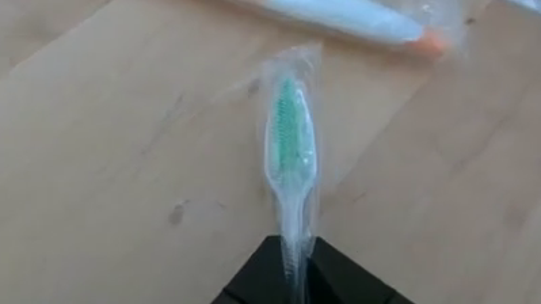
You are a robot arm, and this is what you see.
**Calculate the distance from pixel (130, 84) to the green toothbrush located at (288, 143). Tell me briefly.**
It's about 4.9 cm.

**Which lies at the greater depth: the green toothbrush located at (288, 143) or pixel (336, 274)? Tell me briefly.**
The green toothbrush located at (288, 143) lies farther out.

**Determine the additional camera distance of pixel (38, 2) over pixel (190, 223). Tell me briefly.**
By about 2.3 cm.

